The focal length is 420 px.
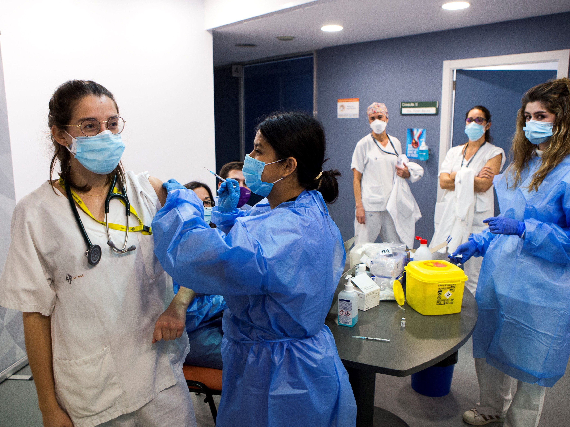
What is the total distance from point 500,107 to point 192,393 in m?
3.80

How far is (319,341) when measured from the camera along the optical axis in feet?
3.94

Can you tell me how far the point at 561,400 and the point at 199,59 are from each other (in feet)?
12.3

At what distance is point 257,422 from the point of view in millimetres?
1204

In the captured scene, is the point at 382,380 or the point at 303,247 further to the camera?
the point at 382,380

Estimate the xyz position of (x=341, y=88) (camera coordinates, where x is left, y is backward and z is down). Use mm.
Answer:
(-669, -4992, -1486)

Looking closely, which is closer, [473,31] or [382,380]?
[382,380]

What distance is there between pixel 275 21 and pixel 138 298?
3.26 m

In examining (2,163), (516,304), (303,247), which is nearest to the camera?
(303,247)

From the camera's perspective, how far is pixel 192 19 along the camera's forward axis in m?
3.79

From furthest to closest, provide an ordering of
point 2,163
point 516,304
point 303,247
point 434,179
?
1. point 434,179
2. point 2,163
3. point 516,304
4. point 303,247

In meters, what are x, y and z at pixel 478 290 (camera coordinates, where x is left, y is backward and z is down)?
(-0.92, -1.99, 0.37)

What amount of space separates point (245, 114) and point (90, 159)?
5365 millimetres

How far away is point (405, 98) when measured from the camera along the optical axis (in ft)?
14.8

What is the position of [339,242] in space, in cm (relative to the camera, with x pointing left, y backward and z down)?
(-17, -129, 9)

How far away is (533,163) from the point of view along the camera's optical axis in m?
1.95

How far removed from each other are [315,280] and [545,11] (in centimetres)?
361

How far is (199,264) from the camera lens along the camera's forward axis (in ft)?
3.36

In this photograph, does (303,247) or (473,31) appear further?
(473,31)

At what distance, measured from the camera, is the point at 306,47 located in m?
5.02

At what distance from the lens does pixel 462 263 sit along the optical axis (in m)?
2.22

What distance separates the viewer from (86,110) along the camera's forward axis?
3.76ft

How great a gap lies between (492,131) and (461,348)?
7.55ft
